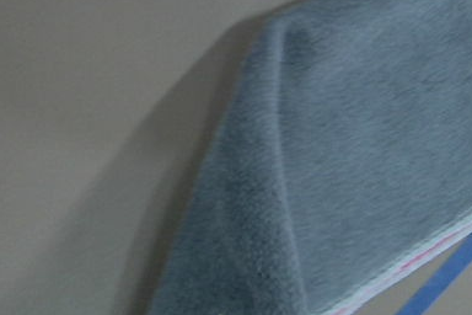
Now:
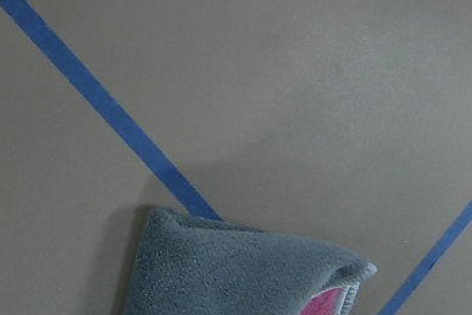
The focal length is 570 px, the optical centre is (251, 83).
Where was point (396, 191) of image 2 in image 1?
out of view
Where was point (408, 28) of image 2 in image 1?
out of view
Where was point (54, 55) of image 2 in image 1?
out of view
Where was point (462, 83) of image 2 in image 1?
out of view
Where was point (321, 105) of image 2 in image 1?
out of view
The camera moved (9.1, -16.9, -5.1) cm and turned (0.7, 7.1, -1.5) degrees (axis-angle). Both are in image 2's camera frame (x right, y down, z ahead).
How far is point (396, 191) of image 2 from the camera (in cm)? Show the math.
Same point in image 1: out of view, so can't triangulate
Depth by eye ~ 34.8 cm
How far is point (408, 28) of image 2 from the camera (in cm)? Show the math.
Same point in image 1: out of view, so can't triangulate
Depth by eye ~ 34.4 cm
